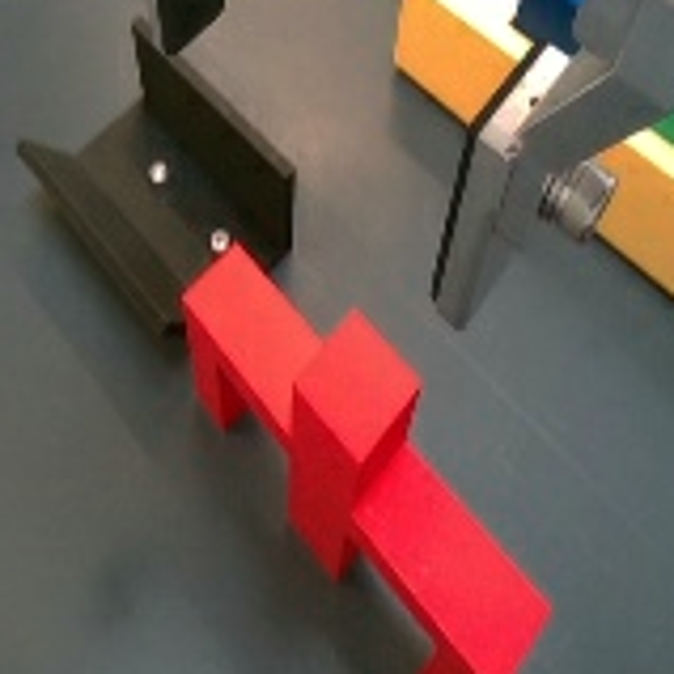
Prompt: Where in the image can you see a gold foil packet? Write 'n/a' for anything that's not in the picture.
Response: n/a

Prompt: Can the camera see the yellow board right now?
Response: yep

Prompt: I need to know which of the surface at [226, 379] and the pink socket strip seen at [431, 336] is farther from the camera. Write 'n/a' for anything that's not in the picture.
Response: n/a

